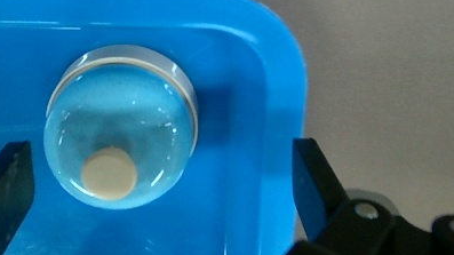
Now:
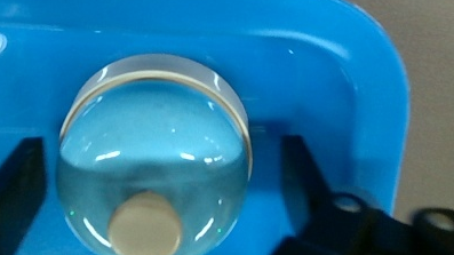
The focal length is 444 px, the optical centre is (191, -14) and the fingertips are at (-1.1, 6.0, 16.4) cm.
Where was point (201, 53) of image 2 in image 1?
[155, 42]
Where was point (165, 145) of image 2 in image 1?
[124, 111]
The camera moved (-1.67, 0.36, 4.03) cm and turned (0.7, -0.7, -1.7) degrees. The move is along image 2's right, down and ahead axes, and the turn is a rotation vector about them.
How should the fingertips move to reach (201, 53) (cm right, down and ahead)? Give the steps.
In image 1: (155, 42)
Lens distortion: small
Corrected for the turn = (155, 42) rotated by (-0.7, 0.7, 1.7) degrees = (159, 46)
Shift in x = 159 - 201 = -42 px
Pixels from centre = 159 - 191 = -32 px
Depth = (focal length * move right - pixels from centre * move ahead) / shift = (444 * (-1.67) - (-32) * 4.03) / (-42) = (-741.48 - (-128.96)) / (-42) = -612.52 / (-42) = 14.6 cm
Right of the camera = (x - centre x) * depth / focal length = (201 - 191) * 14.6 / 444 = 0.3 cm
Down from the camera = (y - centre y) * depth / focal length = (53 - (-14)) * 14.6 / 444 = 2.2 cm
From the fingertips = (right, down, depth) - fingertips = (0.3, 2.2, 14.6) - (-1.1, 6.0, 16.4) = (1.4, -3.8, -1.8) cm
Would closing now pinch that exact spot? no
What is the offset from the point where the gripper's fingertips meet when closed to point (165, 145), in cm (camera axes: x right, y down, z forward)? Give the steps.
In image 1: (124, 111)
Lens distortion: small
Corrected for the turn = (124, 111) rotated by (-0.7, 0.7, 1.7) degrees = (126, 115)
Shift in x = 126 - 165 = -39 px
Pixels from centre = 126 - 191 = -65 px
Depth = (focal length * move right - pixels from centre * move ahead) / shift = (444 * (-1.67) - (-65) * 4.03) / (-39) = (-741.48 - (-261.95)) / (-39) = -479.53 / (-39) = 12.3 cm
Right of the camera = (x - centre x) * depth / focal length = (165 - 191) * 12.3 / 444 = -0.7 cm
Down from the camera = (y - centre y) * depth / focal length = (145 - (-14)) * 12.3 / 444 = 4.4 cm
From the fingertips = (right, down, depth) - fingertips = (-0.7, 4.4, 12.3) - (-1.1, 6.0, 16.4) = (0.4, -1.6, -4.1) cm
Would closing now pinch that exact spot? no
